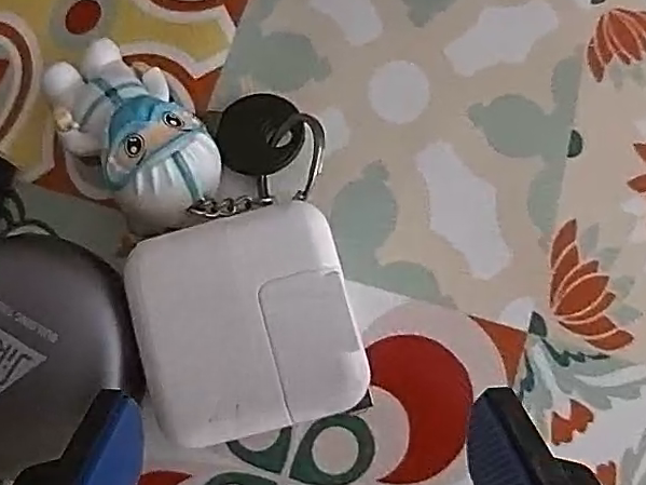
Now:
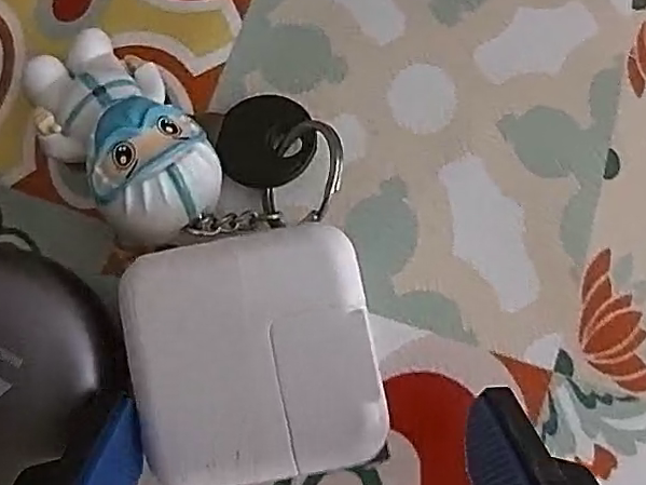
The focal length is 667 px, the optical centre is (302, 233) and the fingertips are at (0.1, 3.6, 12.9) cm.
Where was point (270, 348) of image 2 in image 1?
[261, 314]
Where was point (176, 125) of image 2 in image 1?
[179, 119]
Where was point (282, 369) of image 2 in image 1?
[272, 333]
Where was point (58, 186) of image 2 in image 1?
[75, 179]
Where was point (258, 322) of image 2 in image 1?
[249, 291]
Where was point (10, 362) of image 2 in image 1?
[45, 336]
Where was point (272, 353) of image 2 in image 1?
[263, 319]
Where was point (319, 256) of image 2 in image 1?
[300, 230]
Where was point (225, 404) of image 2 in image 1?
[224, 365]
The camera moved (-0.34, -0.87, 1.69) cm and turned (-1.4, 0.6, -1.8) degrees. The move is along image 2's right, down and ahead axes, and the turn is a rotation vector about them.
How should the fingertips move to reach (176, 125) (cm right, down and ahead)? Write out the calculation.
In image 1: (179, 119)
Lens distortion: small
Corrected for the turn = (179, 119) rotated by (1.4, -0.6, 1.8) degrees = (175, 98)
Parallax in y = 98 − 125 = -27 px
Pixels from centre = 98 − 233 = -135 px
Depth = (focal length × move down − pixels from centre × move ahead) / parallax = (667 × (-0.87) − (-135) × 1.69) / (-27) = (-580.29 − (-228.15)) / (-27) = -352.14 / (-27) = 13.0 cm
Right of the camera = (x − centre x) × depth / focal length = (176 − 302) × 13.0 / 667 = -2.5 cm
Down from the camera = (y − centre y) × depth / focal length = (125 − 233) × 13.0 / 667 = -2.1 cm
From the fingertips = (right, down, depth) − fingertips = (-2.5, -2.1, 13.0) − (0.1, 3.6, 12.9) = (-2.6, -5.7, 0.1) cm
Between the fingers? no
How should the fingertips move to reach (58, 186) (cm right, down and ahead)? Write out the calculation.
In image 1: (75, 179)
Lens distortion: small
Corrected for the turn = (75, 179) rotated by (1.4, -0.6, 1.8) degrees = (69, 155)
Parallax in y = 155 − 186 = -31 px
Pixels from centre = 155 − 233 = -78 px
Depth = (focal length × move down − pixels from centre × move ahead) / parallax = (667 × (-0.87) − (-78) × 1.69) / (-31) = (-580.29 − (-131.82)) / (-31) = -448.47 / (-31) = 14.5 cm
Right of the camera ≈ -5.6 cm
Down from the camera ≈ -1.1 cm
From the fingertips = (right, down, depth) − fingertips = (-5.6, -1.1, 14.5) − (0.1, 3.6, 12.9) = (-5.7, -4.7, 1.6) cm
Between the fingers? no
